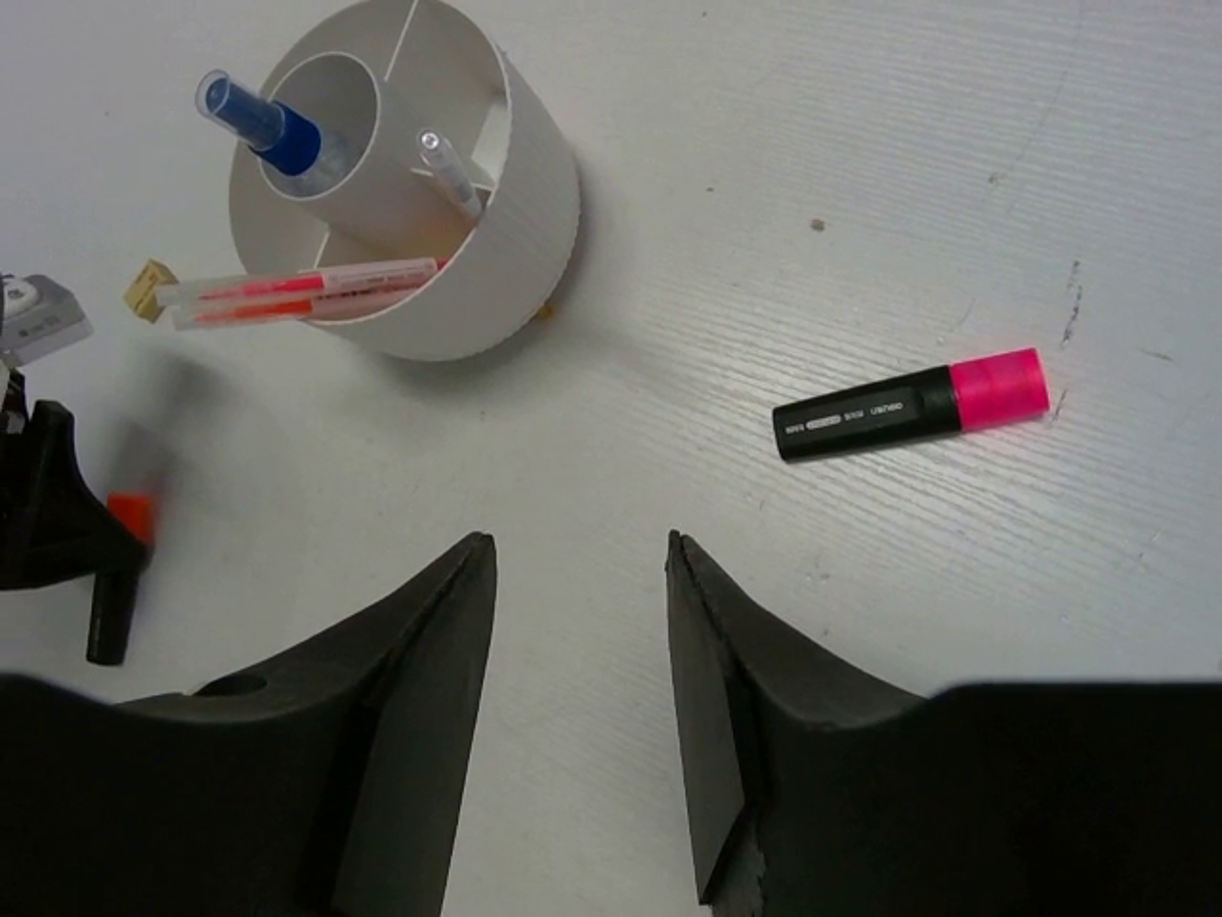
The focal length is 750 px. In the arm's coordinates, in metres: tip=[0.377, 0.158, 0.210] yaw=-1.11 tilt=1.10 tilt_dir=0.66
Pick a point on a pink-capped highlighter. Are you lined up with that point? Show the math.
Pink-capped highlighter: at (913, 405)
Spot straight below the gripper: (758, 579)
Error right in the picture ≈ 0.067 m
Error up in the picture ≈ 0.067 m
Picture right, in the arm's axes = (cos(yaw), sin(yaw)) = (cos(-1.11), sin(-1.11)) = (0.445, -0.896)
Picture up, in the arm's axes = (-sin(yaw), cos(yaw)) = (0.896, 0.445)
Move = error right × picture right + error up × picture up = 0.067 × (0.445, -0.896) + 0.067 × (0.896, 0.445) = (0.090, -0.030) m
Target = tip + move = (0.377, 0.158) + (0.090, -0.030) = (0.467, 0.128) m
Distance to move = √(0.090² + (-0.030)²) = 0.095 m
Lined up (within 0.02 m)? 0.095 ≥ 0.02, so no
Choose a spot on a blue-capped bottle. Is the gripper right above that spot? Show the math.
Blue-capped bottle: at (256, 119)
Spot straight below the gripper: (758, 579)
Error right in the picture ≈ -0.147 m
Error up in the picture ≈ 0.159 m
Picture right, in the arm's axes = (cos(yaw), sin(yaw)) = (cos(-1.11), sin(-1.11)) = (0.445, -0.896)
Picture up, in the arm's axes = (-sin(yaw), cos(yaw)) = (0.896, 0.445)
Move = error right × picture right + error up × picture up = -0.147 × (0.445, -0.896) + 0.159 × (0.896, 0.445) = (0.077, 0.202) m
Target = tip + move = (0.377, 0.158) + (0.077, 0.202) = (0.454, 0.360) m
Distance to move = √(0.077² + 0.202²) = 0.216 m
Lined up (within 0.02 m)? 0.216 ≥ 0.02, so no
